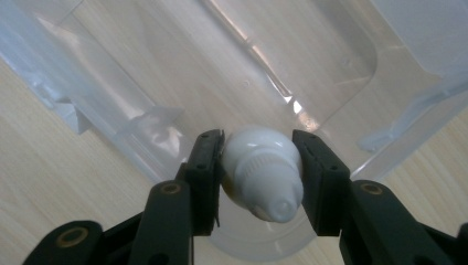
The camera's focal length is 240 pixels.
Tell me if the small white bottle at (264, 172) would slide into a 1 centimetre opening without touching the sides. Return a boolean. False
